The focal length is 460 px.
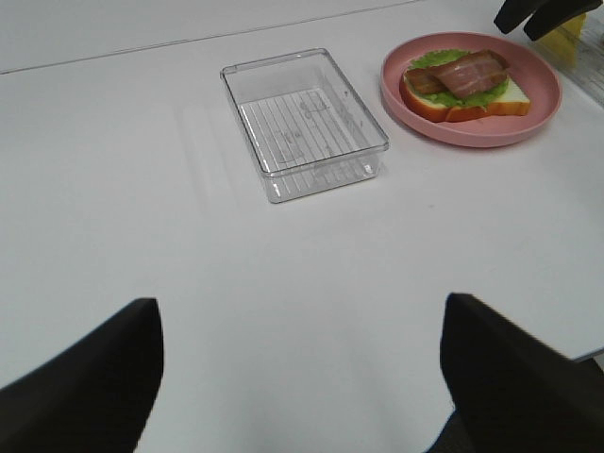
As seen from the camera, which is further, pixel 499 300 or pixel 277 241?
pixel 277 241

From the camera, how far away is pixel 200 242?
446 millimetres

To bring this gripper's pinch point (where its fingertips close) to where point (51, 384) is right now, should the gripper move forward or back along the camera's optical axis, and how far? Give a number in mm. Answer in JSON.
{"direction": "back", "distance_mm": 43}

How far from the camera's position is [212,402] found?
0.348m

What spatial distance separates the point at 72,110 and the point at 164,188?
0.624 feet

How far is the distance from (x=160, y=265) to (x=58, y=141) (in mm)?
230

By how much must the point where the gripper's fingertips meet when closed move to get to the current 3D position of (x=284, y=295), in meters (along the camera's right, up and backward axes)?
(-0.014, -0.047, -0.286)

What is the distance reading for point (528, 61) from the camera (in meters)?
0.589

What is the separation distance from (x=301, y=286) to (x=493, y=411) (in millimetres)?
321

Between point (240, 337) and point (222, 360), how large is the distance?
2.3 centimetres

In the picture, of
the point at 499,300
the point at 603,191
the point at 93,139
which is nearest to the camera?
the point at 499,300

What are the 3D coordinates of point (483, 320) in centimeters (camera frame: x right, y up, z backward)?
(3.9, -2.4, -10.0)

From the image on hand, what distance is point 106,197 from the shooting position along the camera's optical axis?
484 mm

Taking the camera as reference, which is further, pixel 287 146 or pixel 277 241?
pixel 287 146

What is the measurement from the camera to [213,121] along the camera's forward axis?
1.850 ft

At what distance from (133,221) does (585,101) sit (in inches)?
21.66

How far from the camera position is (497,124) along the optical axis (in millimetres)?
546

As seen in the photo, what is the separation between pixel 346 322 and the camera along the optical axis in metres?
0.389

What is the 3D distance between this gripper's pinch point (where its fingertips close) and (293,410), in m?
0.252

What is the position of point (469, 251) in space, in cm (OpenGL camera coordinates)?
(15.7, -4.2, -43.5)

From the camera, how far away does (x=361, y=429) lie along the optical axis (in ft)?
1.097

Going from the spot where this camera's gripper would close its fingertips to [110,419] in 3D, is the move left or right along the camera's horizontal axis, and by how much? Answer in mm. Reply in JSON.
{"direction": "left", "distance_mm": 36}

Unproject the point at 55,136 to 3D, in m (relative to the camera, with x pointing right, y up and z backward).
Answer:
(-0.286, 0.081, -0.549)

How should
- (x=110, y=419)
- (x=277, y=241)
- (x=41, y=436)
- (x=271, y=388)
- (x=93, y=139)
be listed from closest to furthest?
1. (x=41, y=436)
2. (x=110, y=419)
3. (x=271, y=388)
4. (x=277, y=241)
5. (x=93, y=139)

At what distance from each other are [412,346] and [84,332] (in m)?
0.268

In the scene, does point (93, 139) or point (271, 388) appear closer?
point (271, 388)

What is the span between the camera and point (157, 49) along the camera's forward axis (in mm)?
670
